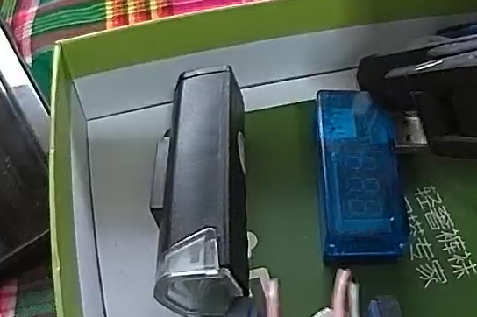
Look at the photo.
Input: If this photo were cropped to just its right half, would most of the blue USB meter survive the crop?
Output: yes
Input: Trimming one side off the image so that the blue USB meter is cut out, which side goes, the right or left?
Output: right
